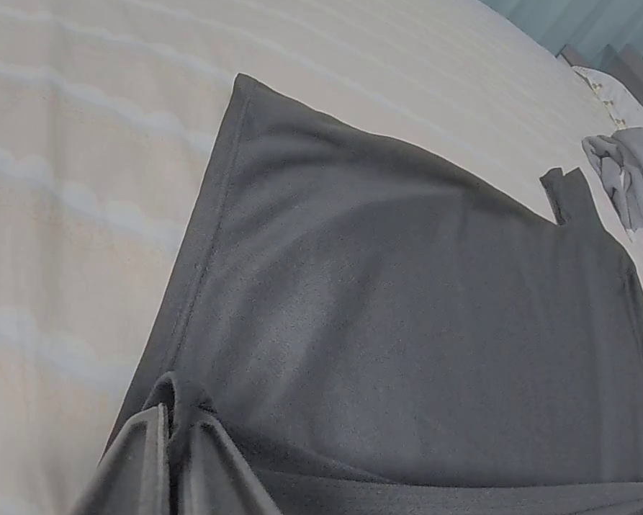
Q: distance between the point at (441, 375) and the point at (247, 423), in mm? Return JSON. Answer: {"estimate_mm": 126}
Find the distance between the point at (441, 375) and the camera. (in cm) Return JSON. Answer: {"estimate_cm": 23.0}
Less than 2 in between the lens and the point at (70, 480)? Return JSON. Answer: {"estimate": false}
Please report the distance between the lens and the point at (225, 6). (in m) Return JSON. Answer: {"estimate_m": 0.327}
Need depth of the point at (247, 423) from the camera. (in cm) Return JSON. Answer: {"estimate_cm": 15.7}
